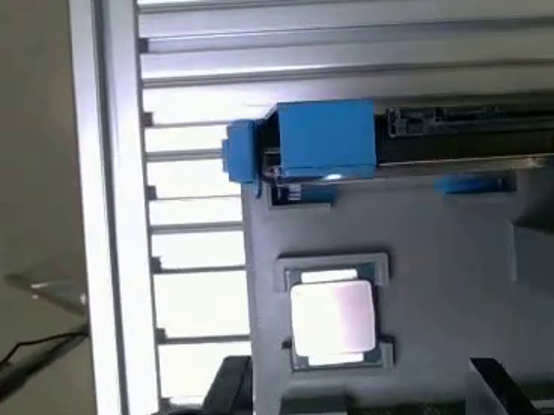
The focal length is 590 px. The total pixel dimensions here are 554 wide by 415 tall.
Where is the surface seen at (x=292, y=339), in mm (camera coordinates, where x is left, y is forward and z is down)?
(-9, 309, 69)

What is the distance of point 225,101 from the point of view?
324 mm

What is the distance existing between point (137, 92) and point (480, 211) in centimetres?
19.5

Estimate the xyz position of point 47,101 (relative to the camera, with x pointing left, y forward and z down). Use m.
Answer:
(0.460, 1.218, -0.214)

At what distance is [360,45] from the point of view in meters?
0.317

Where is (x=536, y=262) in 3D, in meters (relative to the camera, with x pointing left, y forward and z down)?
(-0.125, 0.276, 0.026)

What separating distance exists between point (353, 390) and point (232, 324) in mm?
75

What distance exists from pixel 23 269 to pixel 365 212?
108.7cm

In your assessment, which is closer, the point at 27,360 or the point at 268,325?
the point at 268,325

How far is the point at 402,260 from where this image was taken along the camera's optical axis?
1.026 feet

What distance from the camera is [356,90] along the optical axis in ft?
1.043

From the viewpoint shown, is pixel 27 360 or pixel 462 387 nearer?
pixel 462 387

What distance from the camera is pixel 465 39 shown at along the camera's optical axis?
312 mm

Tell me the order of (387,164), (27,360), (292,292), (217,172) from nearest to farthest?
(387,164) < (292,292) < (217,172) < (27,360)

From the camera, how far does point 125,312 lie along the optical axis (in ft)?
1.096

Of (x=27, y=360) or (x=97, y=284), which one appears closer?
(x=97, y=284)

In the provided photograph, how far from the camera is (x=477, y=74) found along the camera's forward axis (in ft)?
1.023

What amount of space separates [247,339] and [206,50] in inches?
6.27

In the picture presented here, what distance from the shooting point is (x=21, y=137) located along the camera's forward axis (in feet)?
4.018

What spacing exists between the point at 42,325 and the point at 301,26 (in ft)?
3.591

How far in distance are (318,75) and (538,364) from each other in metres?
0.195

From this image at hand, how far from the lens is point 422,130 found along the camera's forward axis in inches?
6.45

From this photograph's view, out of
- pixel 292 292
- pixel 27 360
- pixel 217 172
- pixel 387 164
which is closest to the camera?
pixel 387 164
